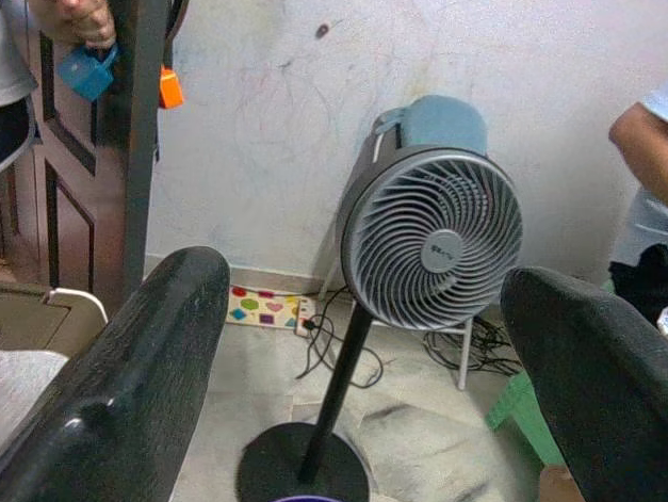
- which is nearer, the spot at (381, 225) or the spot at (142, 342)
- The spot at (142, 342)
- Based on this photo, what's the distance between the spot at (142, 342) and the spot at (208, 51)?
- ~1225 mm
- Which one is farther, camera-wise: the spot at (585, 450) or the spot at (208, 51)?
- The spot at (208, 51)
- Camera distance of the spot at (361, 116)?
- ~1291 mm
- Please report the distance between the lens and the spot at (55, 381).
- ~60 mm
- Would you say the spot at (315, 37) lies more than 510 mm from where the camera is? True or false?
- True
